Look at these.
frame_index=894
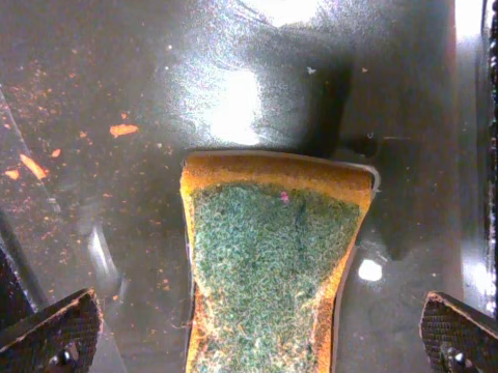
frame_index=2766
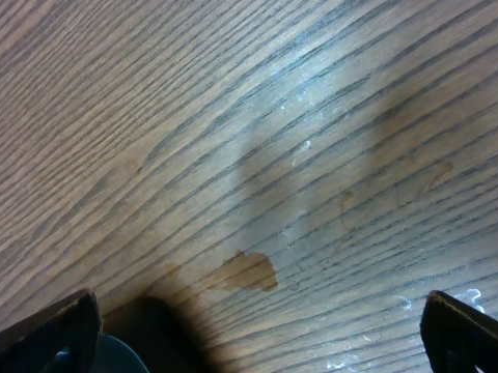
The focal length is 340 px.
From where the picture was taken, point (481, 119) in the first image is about 10 centimetres away.
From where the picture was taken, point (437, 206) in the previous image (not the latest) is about 11 centimetres away.
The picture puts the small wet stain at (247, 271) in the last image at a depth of 19 centimetres.
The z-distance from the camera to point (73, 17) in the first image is 10 centimetres.
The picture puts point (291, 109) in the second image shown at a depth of 16 centimetres.
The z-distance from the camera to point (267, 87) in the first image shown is 10 centimetres.
